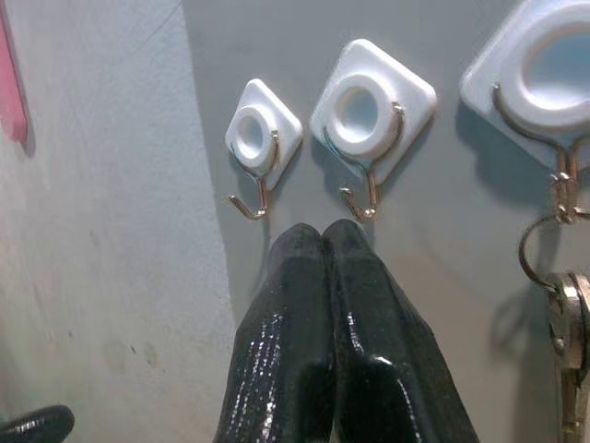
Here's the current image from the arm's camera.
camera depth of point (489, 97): 10 centimetres.
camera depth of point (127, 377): 39 centimetres.
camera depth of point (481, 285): 12 centimetres.
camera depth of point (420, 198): 13 centimetres.
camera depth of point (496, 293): 11 centimetres.
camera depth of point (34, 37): 37 centimetres.
